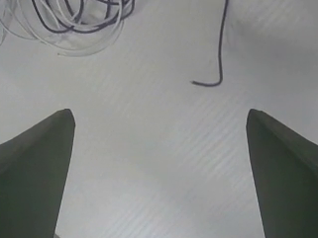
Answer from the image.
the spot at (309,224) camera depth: 9cm
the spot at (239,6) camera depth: 24cm
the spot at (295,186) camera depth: 10cm
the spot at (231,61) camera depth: 25cm
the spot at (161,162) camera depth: 28cm
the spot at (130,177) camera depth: 29cm
